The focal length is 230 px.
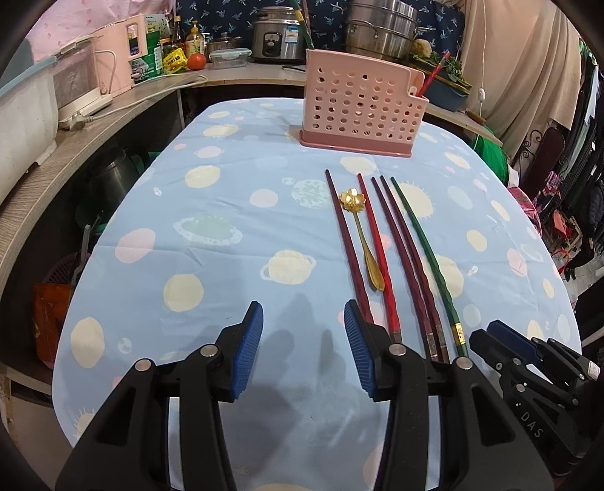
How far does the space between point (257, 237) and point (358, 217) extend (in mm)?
104

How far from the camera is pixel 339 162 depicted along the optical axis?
0.298m

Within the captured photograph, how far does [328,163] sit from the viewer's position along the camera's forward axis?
294mm

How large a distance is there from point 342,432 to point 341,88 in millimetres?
355

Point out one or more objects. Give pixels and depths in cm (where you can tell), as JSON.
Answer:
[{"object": "rice cooker", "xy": [279, 38]}, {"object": "wooden counter", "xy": [105, 128]}, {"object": "gold spoon", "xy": [362, 241], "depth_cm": 21.3}, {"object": "pink appliance", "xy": [113, 71]}, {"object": "blue dotted tablecloth", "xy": [226, 211], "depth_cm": 22.3}, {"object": "pink perforated utensil basket", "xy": [359, 105], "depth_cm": 27.2}]

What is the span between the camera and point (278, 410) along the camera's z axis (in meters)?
0.119

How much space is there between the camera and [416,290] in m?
0.180

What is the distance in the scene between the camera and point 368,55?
0.591 metres

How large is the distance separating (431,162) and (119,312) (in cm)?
46.4

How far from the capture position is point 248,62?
71.4cm

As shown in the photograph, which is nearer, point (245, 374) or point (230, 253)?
point (245, 374)

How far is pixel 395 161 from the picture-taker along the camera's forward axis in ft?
1.038

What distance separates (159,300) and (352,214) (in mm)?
199

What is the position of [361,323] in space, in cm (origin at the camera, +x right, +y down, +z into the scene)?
(2.6, 3.4, 9.6)

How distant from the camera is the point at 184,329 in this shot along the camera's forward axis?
14.6 centimetres

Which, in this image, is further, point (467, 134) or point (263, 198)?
point (467, 134)

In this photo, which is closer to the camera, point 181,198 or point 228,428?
point 228,428

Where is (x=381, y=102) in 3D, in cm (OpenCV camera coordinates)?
(10.8, -19.6, 26.3)
